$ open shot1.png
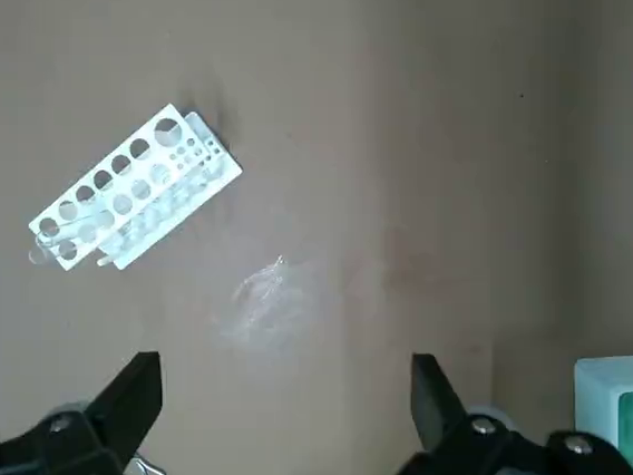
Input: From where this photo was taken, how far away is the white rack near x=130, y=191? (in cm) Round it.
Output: Approximately 48 cm
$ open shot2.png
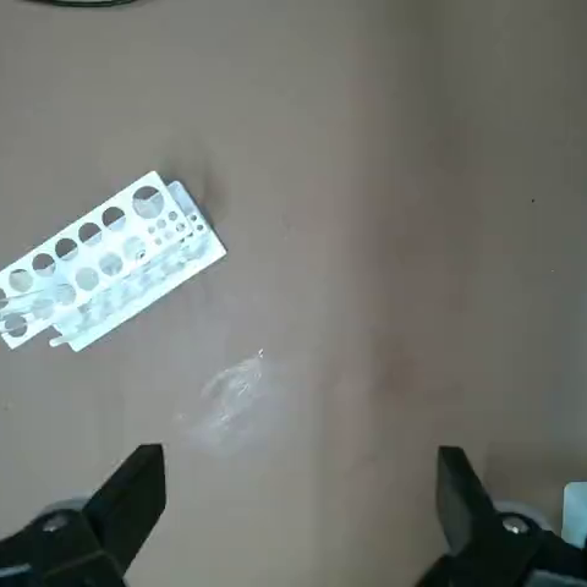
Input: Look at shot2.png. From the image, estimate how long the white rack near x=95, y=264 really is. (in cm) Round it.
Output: Approximately 24 cm
